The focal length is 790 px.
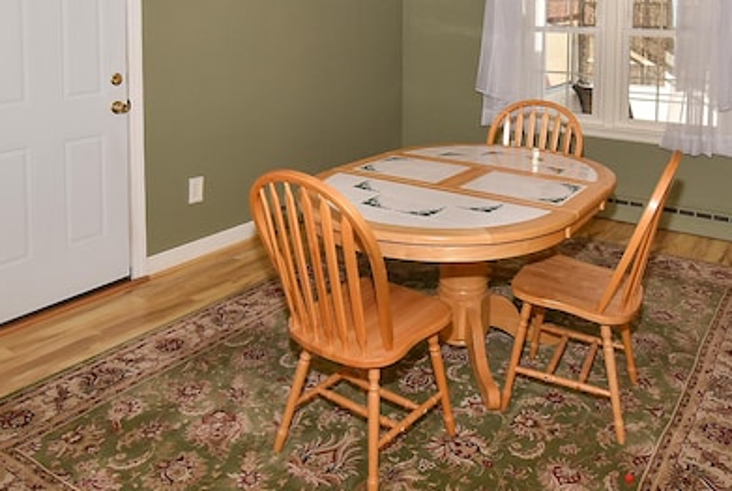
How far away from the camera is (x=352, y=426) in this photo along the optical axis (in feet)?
8.79

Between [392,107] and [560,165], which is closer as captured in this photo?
[560,165]

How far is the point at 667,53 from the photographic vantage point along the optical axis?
15.8 ft

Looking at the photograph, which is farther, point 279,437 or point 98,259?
point 98,259

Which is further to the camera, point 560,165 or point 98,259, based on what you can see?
point 98,259

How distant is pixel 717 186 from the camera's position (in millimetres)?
4751

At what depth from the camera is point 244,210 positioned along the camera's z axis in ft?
15.8

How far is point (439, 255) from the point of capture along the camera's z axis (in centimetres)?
233

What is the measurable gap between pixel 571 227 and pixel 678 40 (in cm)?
272

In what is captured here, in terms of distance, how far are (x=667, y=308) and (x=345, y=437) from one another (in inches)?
73.0

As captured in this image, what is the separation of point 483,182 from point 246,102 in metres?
2.11

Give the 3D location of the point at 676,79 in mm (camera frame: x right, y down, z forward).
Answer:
(1910, -1019, 4723)

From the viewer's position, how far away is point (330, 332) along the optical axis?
232 centimetres

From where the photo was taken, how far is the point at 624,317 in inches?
99.2

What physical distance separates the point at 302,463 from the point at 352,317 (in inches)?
20.5

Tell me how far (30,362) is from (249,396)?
3.12 ft

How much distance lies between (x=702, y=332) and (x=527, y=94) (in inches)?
94.1

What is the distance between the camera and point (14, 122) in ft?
11.5

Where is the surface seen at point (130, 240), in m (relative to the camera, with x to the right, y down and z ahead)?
(-1.19, -0.03, 4.15)

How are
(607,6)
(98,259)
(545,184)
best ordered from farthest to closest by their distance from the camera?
1. (607,6)
2. (98,259)
3. (545,184)

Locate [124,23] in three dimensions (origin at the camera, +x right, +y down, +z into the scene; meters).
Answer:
(-1.17, -1.08, 3.92)

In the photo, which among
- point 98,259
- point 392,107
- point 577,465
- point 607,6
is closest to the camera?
point 577,465

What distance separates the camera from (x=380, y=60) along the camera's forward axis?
224 inches
